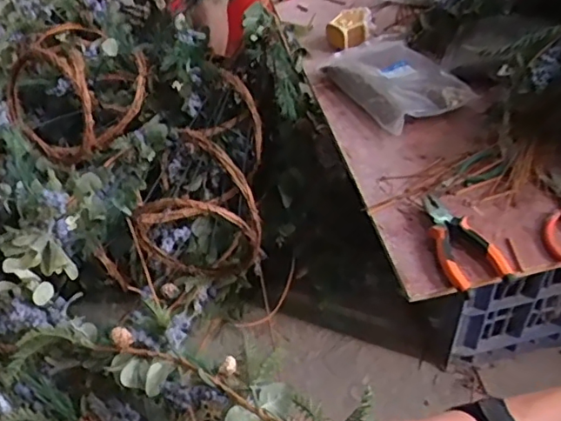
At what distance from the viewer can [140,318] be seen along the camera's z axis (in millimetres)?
899

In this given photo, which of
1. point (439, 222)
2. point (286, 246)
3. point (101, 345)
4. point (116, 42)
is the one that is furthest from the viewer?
point (116, 42)

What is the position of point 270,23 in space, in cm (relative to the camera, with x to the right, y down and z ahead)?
(-1.8, -34.2, 104.8)

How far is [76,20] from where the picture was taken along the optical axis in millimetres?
1237

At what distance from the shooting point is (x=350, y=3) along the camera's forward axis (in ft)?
3.667

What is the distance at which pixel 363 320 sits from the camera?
117.1cm

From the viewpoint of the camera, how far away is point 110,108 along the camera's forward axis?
119.6cm

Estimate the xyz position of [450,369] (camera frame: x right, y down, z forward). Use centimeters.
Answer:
(31.9, 29.7, 109.0)

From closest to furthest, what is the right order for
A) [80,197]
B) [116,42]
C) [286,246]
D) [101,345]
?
1. [101,345]
2. [80,197]
3. [286,246]
4. [116,42]

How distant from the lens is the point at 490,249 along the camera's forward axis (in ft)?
2.302

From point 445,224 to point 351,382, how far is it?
46.8 centimetres

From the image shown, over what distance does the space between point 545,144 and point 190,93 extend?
2.091 ft

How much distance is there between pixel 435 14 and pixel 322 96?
0.735ft

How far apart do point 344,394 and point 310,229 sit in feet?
1.028

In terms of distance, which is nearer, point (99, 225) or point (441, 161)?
point (441, 161)

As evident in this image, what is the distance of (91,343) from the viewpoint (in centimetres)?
82.8

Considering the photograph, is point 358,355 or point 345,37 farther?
point 358,355

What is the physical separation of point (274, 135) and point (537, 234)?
22.52 inches

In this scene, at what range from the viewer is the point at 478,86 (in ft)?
2.920

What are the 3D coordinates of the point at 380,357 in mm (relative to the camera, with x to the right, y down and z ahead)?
(195, 286, 1131)

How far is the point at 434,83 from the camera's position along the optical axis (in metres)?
0.888

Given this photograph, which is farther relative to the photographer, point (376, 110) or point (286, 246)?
point (286, 246)

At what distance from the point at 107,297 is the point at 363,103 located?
636 millimetres
